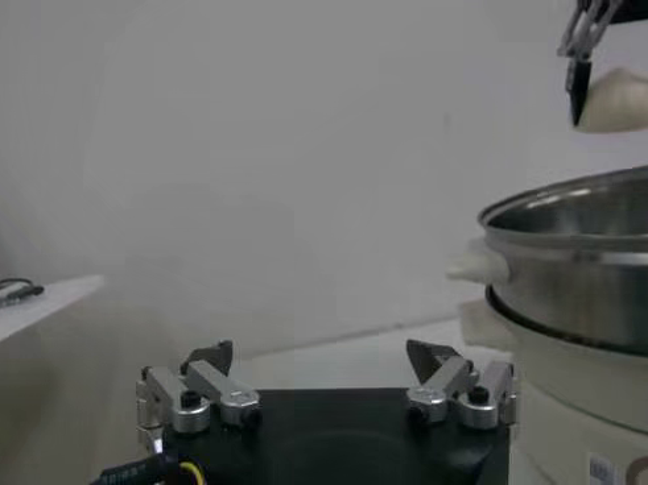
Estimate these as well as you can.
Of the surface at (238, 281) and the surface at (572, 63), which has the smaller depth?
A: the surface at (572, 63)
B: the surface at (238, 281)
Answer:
A
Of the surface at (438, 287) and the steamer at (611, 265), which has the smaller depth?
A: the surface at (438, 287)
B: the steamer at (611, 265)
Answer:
B
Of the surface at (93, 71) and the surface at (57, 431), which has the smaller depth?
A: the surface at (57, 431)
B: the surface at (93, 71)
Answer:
B
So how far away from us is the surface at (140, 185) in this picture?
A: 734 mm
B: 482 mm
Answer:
A
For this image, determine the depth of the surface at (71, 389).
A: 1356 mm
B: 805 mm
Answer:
B
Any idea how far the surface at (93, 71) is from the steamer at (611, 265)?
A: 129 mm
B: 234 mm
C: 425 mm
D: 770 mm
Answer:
D
